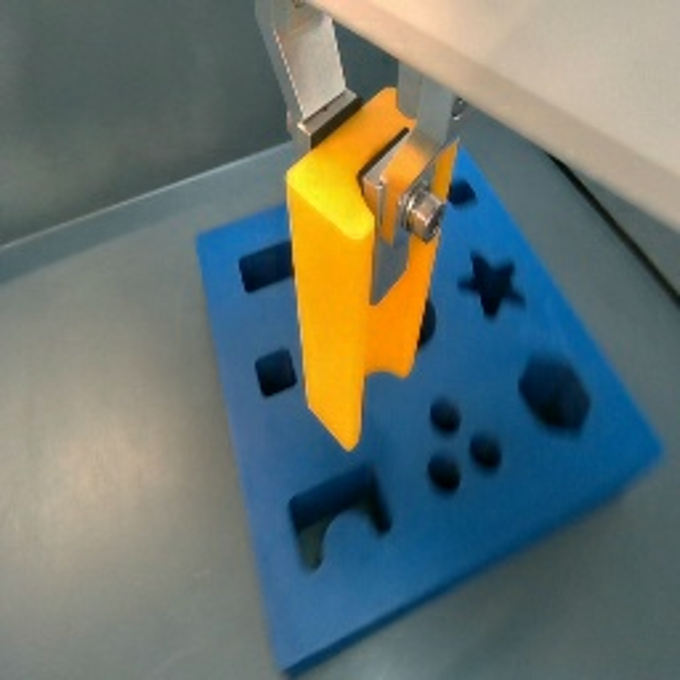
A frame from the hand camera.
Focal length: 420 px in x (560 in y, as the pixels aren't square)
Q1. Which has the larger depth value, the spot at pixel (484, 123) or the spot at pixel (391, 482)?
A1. The spot at pixel (484, 123).

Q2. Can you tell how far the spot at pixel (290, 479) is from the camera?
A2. It's roughly 9.0 inches from the lens.

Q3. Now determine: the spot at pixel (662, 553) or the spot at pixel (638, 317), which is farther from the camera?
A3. The spot at pixel (638, 317) lies farther out.

